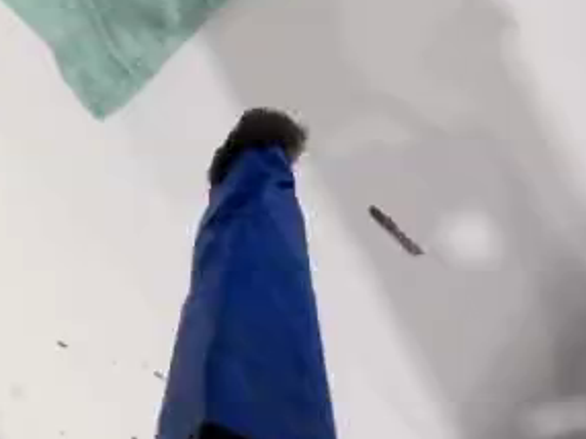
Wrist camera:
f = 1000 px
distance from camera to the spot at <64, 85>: 26 cm.
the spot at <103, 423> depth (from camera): 30 cm.
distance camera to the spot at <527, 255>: 22 cm.
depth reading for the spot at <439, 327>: 24 cm.
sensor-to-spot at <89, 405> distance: 30 cm.
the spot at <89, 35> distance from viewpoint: 25 cm.
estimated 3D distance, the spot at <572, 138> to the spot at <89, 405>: 17 cm.
